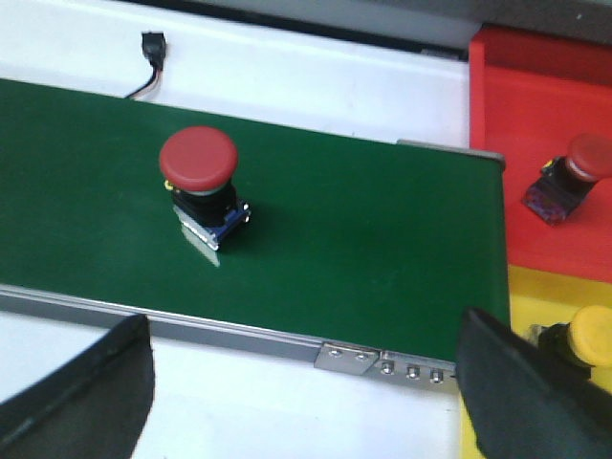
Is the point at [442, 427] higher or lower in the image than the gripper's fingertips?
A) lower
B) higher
A)
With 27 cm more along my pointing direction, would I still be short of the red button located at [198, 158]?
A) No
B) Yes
A)
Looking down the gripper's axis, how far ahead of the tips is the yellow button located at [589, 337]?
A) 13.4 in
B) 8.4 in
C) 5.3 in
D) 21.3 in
C)
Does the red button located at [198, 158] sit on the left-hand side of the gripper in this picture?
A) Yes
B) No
A)
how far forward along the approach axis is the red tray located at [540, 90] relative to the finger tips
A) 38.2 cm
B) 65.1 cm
A)
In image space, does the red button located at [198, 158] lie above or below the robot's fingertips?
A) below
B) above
B)
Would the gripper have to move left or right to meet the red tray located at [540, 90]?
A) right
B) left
A)
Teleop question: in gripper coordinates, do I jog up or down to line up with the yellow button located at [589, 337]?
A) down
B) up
A)
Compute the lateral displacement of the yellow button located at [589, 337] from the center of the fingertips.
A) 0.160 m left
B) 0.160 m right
B)
